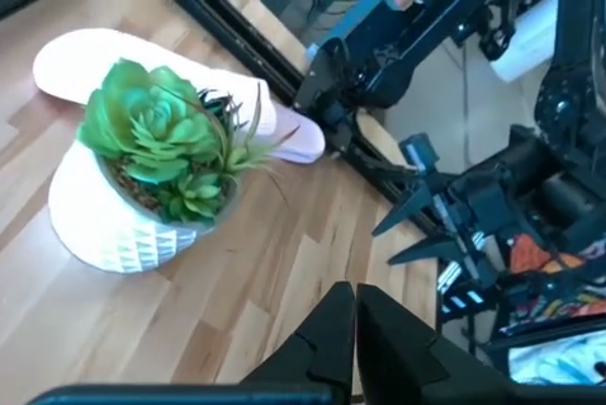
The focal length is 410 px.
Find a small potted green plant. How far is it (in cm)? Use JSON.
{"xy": [166, 144], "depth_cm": 29.8}
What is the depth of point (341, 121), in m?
0.716
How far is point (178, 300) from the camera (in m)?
0.421
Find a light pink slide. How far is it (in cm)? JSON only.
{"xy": [74, 61], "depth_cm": 42.2}
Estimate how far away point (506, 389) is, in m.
0.039
